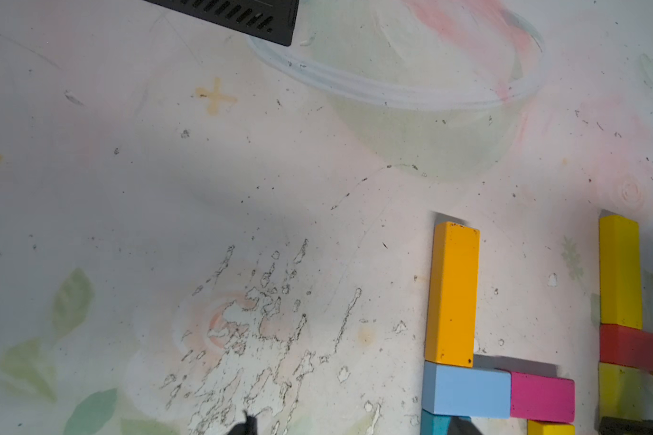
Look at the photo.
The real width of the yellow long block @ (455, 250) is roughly 3.2 cm.
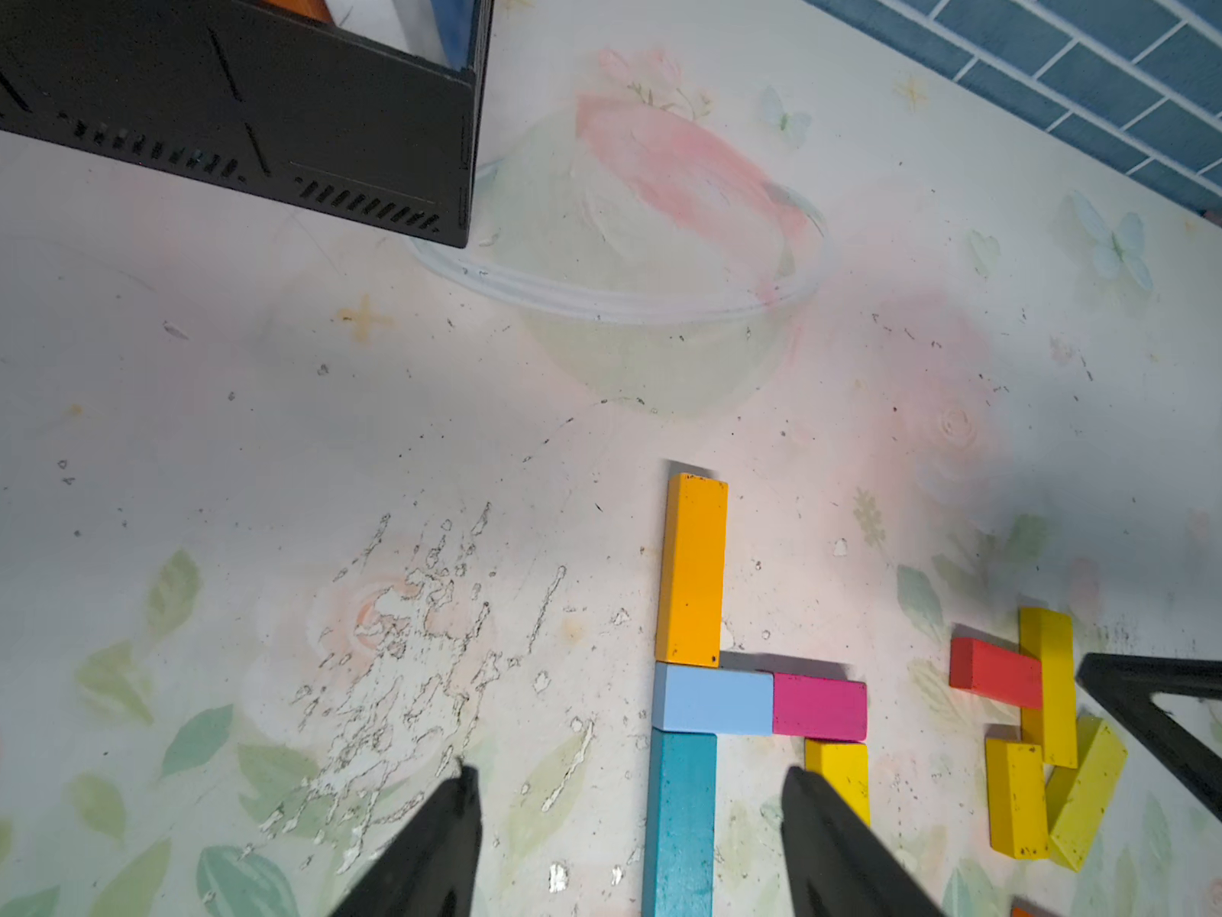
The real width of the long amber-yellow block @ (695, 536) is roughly 3.2 cm.
